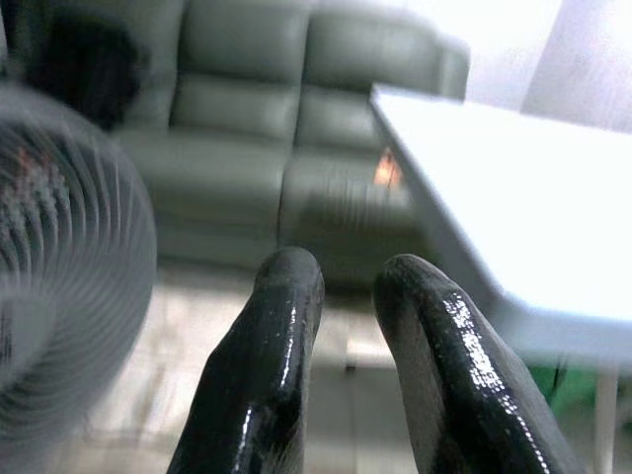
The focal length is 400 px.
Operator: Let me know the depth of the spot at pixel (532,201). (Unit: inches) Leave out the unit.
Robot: 16.4
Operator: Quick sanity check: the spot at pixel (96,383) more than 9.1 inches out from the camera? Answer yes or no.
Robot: yes
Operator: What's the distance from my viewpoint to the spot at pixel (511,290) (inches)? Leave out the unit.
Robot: 10.1
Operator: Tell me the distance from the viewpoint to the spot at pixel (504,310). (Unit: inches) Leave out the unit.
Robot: 10.1
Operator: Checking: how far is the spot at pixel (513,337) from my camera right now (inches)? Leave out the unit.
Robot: 9.9
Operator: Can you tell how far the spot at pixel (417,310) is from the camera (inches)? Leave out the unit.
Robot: 2.9
